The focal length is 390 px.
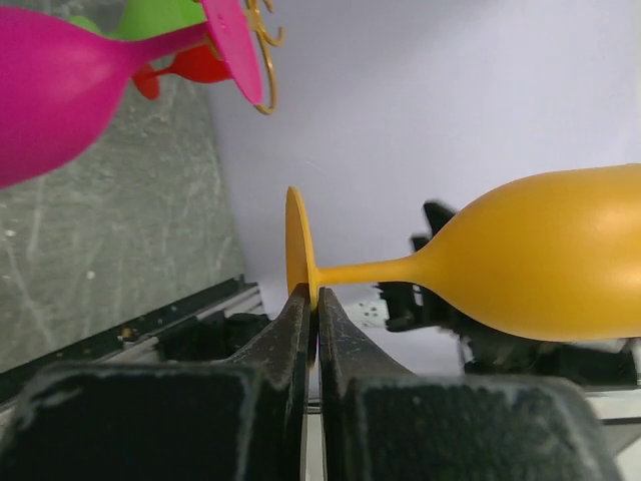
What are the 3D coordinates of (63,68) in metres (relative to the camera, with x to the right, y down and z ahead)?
(-0.108, -0.074, 0.163)

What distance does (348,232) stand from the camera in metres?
0.882

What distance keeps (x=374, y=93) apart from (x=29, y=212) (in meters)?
0.663

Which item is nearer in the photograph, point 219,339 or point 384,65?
point 219,339

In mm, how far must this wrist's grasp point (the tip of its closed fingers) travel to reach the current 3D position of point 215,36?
108

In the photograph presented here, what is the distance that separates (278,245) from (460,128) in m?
0.469

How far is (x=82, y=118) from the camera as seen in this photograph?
0.177m

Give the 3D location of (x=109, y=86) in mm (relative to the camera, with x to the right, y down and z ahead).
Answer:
(-96, -72, 177)

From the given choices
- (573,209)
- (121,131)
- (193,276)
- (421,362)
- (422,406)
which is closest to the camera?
(422,406)

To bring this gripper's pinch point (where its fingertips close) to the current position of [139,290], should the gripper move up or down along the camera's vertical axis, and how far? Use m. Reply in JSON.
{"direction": "down", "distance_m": 0.050}

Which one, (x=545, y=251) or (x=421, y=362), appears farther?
(x=421, y=362)

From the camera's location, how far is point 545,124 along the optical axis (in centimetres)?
74.9

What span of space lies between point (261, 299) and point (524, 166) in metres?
0.645

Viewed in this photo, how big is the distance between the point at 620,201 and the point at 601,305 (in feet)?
0.108

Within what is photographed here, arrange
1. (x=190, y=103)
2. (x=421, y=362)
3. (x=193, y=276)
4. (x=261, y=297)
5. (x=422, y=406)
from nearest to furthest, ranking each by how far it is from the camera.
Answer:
(x=422, y=406), (x=193, y=276), (x=190, y=103), (x=421, y=362), (x=261, y=297)

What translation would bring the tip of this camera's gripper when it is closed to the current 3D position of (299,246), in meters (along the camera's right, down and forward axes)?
(-0.009, -0.018, 0.004)

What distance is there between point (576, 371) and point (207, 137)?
30.44 inches

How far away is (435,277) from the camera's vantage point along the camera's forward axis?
0.150 metres

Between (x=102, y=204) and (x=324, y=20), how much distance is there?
61.9cm

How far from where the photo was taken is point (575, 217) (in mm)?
123

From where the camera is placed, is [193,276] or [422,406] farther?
[193,276]

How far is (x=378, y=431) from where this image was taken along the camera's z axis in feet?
0.099

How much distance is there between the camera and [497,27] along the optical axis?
2.468 feet

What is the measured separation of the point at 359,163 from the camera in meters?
0.858

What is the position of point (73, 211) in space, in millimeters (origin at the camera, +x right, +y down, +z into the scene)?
(-304, -38, 479)

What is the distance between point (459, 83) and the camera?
786 millimetres

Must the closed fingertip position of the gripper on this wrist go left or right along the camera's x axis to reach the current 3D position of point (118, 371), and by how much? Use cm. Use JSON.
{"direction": "left", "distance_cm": 1.9}
